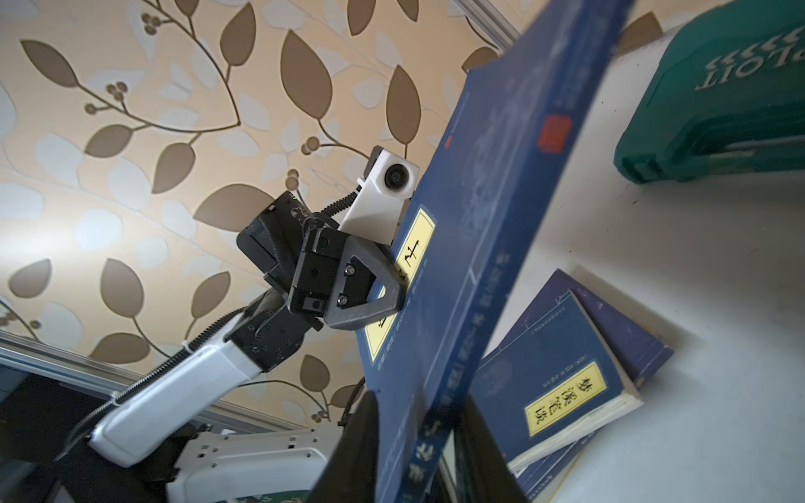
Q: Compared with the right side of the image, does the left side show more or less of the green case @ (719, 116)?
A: less
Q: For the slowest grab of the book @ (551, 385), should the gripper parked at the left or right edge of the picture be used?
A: left
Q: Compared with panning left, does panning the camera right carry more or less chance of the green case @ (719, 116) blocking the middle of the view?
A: more
